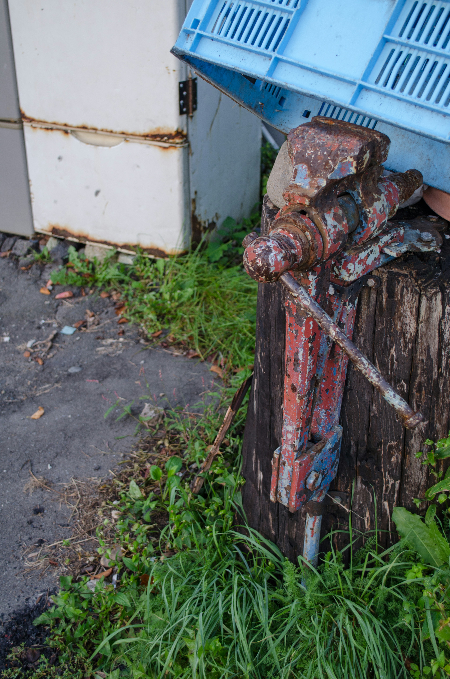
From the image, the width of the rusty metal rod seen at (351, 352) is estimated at 1.7 centimetres.
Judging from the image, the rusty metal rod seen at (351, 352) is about 29.7 centimetres long.
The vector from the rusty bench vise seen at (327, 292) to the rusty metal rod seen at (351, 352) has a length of 21.1 centimetres.
